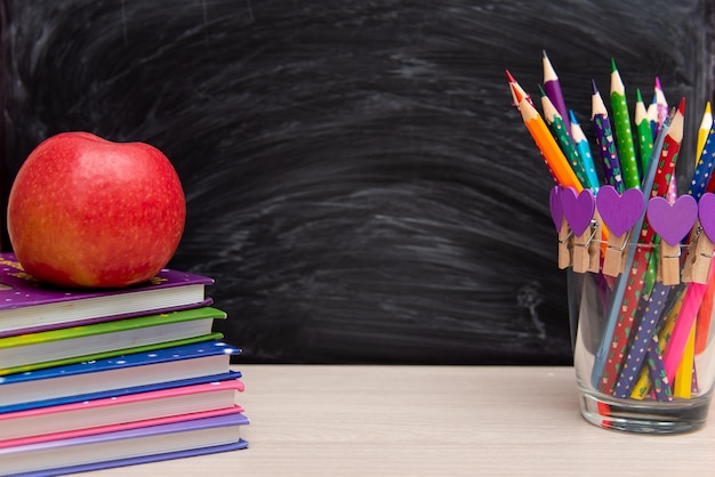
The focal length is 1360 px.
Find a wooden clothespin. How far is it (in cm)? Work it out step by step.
Pixel: (618, 224)
Edge pixels: (613, 275), (626, 190)
Apparent size = √((626 - 613)² + (275 - 190)²) = 86 px
True size ≈ 4.6 cm
Distance = focal length · true size / apparent size = 1360 · 4.6 / 86 = 72.7 cm
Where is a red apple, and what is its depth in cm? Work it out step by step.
Pixel: (96, 212)
Edge pixels: (9, 212), (185, 210)
Apparent size = √((185 - 9)² + (212 - 210)²) = 176 px
True size ≈ 9.2 cm
Distance = focal length · true size / apparent size = 1360 · 9.2 / 176 = 71.1 cm
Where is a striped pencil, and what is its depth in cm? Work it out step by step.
Pixel: (640, 263)
Edge pixels: (605, 393), (683, 98)
Apparent size = √((683 - 605)² + (393 - 98)²) = 305 px
True size ≈ 16.3 cm
Distance = focal length · true size / apparent size = 1360 · 16.3 / 305 = 72.7 cm
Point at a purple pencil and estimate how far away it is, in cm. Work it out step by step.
Pixel: (605, 140)
Edge pixels: (592, 81), (619, 193)
Apparent size = √((619 - 592)² + (193 - 81)²) = 115 px
True size ≈ 6.4 cm
Distance = focal length · true size / apparent size = 1360 · 6.4 / 115 = 75.7 cm
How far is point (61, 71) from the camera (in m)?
0.859
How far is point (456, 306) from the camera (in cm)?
87.5
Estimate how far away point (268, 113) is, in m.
0.862
